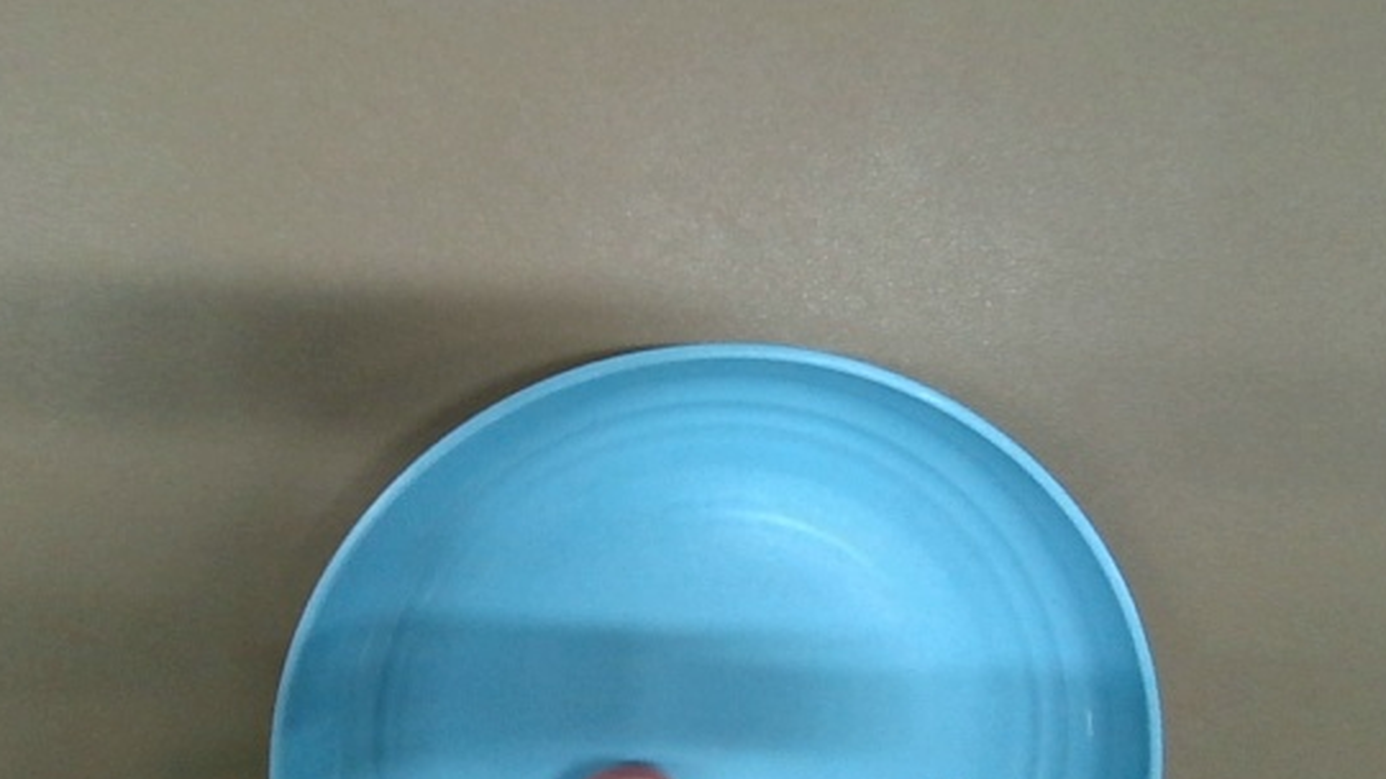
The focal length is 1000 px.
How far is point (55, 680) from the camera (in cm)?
23.2
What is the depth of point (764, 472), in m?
0.23
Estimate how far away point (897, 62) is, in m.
0.22
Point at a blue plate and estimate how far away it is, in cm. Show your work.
Pixel: (890, 572)
Opposite edges: (277, 702), (1159, 702)
Size in the image = 1159 − 277 = 882 px
Physical size ≈ 19.2 cm
Distance from the camera = focal length × physical size / size in the image = 1000 × 19.2 / 882 = 21.8 cm
